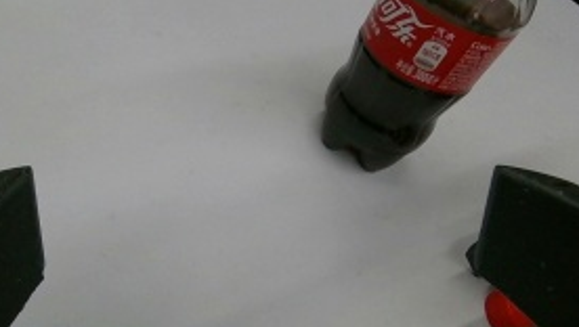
| camera distance difference pixel (217, 137) vs pixel (458, 57) | 4.0 cm |
| extra depth of pixel (248, 82) over pixel (164, 204) | 7.4 cm |
| range to the bottle at (414, 42) | 21.0 cm |
| distance between the bottle at (414, 42) and pixel (380, 254) | 10.4 cm |
| sensor-to-pixel (452, 47) distance | 20.7 cm |
